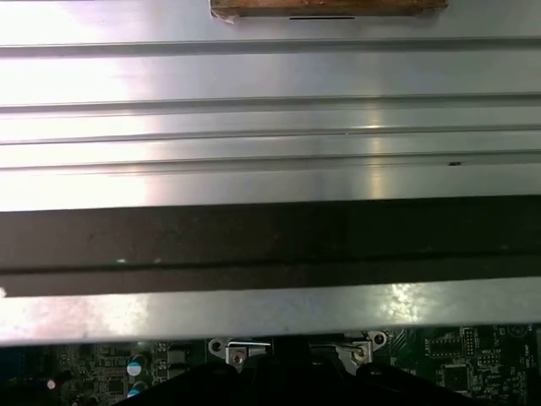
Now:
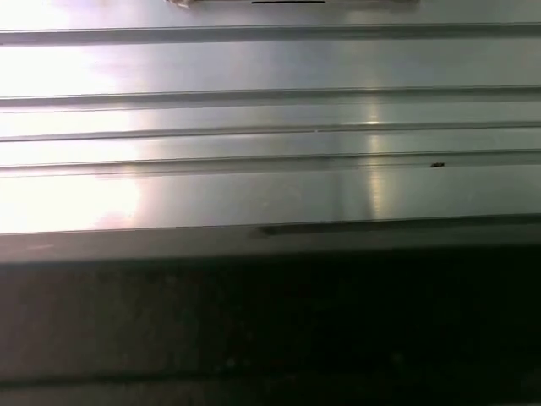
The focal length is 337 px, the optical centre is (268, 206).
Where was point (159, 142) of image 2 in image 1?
[203, 144]
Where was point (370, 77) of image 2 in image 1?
[394, 86]
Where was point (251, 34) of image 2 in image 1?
[287, 47]
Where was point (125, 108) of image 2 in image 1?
[173, 113]
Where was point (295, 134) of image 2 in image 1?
[326, 137]
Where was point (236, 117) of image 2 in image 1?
[273, 122]
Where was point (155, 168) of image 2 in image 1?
[199, 168]
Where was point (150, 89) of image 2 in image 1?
[195, 96]
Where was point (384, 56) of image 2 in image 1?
[406, 67]
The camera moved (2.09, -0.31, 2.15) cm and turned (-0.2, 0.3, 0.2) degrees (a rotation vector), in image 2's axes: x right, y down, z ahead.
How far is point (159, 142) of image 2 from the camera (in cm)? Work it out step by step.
Match in image 1: (203, 144)
Lens distortion: small
With the camera's turn undone = (203, 144) rotated by (0.2, -0.3, -0.2) degrees = (201, 143)
Disparity in x = 201 - 159 = 42 px
Pixels from centre = 201 - 268 = -67 px
Depth = (focal length · move right - pixels from centre · move ahead) / disparity = (337 · 2.09 - (-67) · 2.15) / 42 = (704.33 - (-144.05)) / 42 = 848.38 / 42 = 20.2 cm
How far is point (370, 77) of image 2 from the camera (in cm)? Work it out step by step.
Match in image 1: (394, 86)
Lens distortion: small
With the camera's turn undone = (394, 86) rotated by (0.2, -0.3, -0.2) degrees = (392, 84)
Disparity in x = 392 - 370 = 22 px
Pixels from centre = 392 - 268 = 124 px
Depth = (focal length · move right - pixels from centre · move ahead) / disparity = (337 · 2.09 - 124 · 2.15) / 22 = (704.33 - 266.6) / 22 = 437.73 / 22 = 19.9 cm
